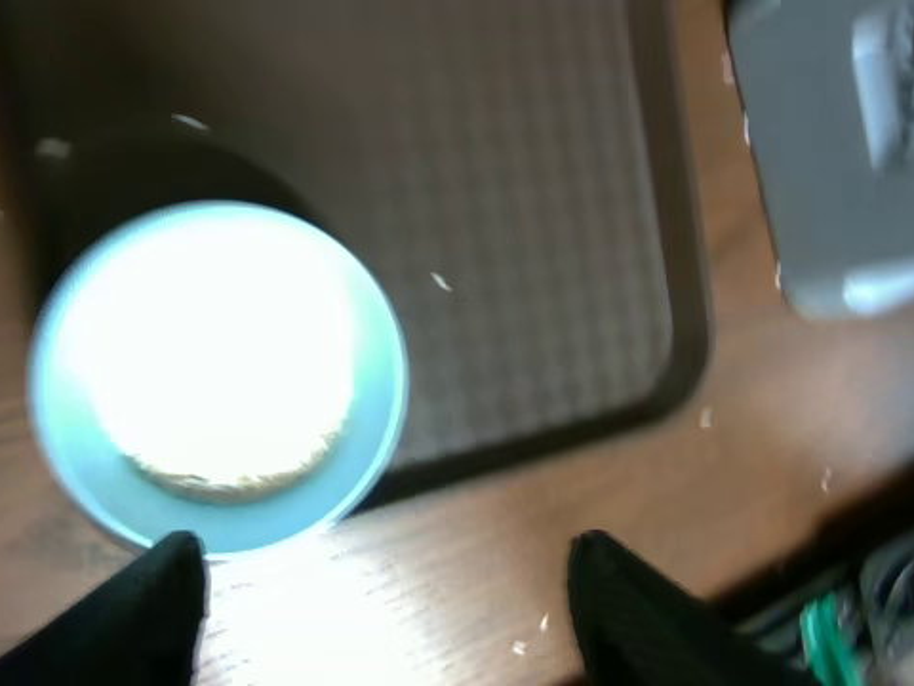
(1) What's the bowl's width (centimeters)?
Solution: 12.1 centimeters
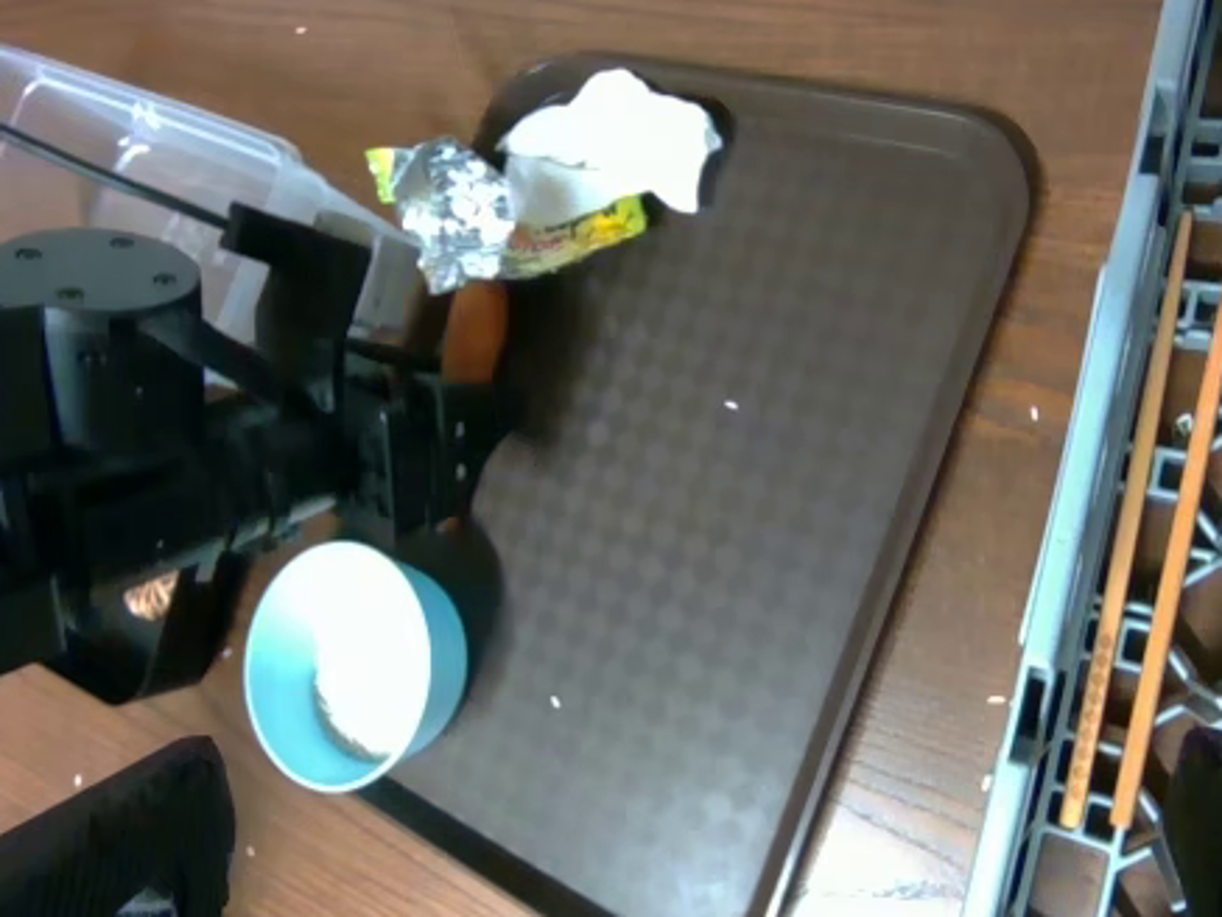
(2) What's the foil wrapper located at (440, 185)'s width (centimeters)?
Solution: 6.2 centimeters
